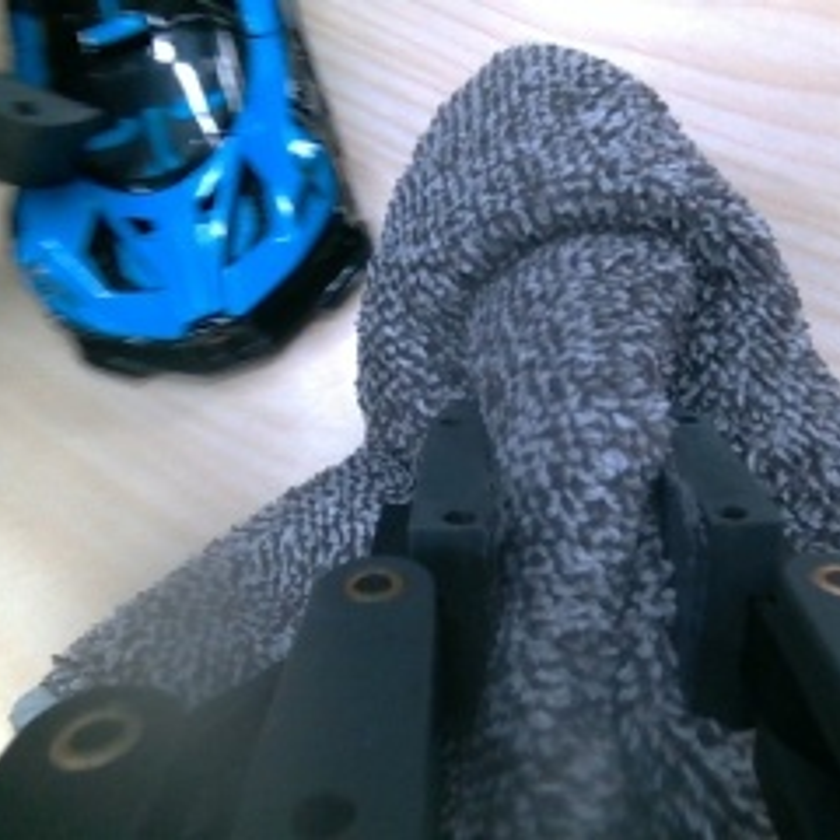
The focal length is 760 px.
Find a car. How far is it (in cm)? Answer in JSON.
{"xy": [194, 243], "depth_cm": 14.7}
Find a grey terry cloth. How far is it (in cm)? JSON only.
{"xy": [582, 302], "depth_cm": 9.4}
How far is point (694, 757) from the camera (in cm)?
7.4
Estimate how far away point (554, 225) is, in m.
0.100
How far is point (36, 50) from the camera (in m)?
0.163
